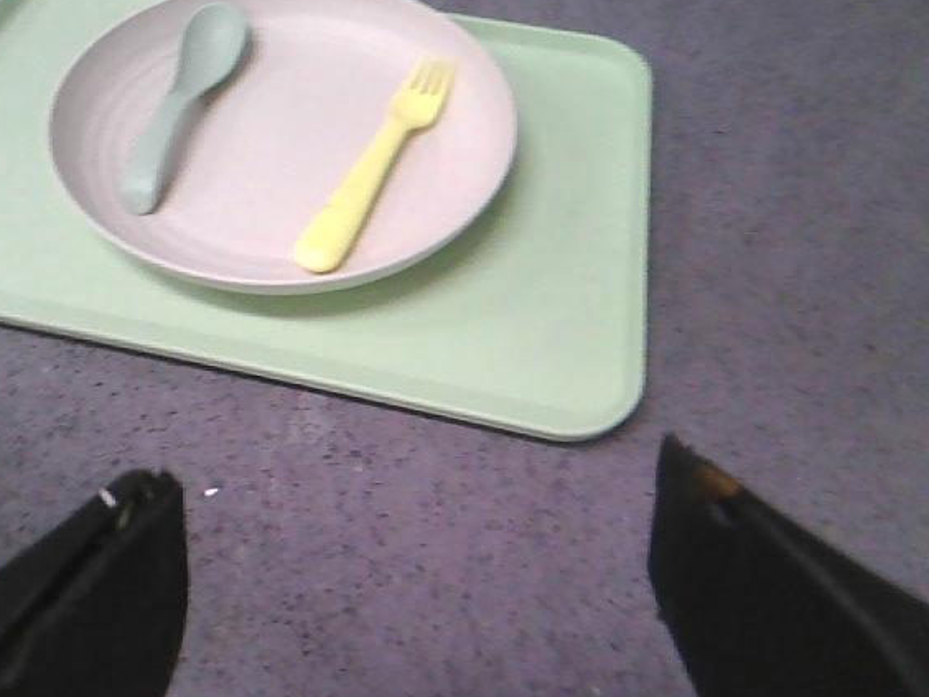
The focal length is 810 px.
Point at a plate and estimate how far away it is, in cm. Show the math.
Location: (279, 137)
Edge pixels: (50, 135), (516, 135)
Size in the image = 516 - 50 = 466 px
True size: about 22.0 cm
Distance from the camera = focal length * true size / size in the image = 810 * 22.0 / 466 = 38.2 cm
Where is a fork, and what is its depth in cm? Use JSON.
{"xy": [326, 241], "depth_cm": 37.0}
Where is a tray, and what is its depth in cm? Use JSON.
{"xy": [513, 332], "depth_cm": 35.3}
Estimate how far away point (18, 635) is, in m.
0.074
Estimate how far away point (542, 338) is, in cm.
35.1
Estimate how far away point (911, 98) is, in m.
0.464
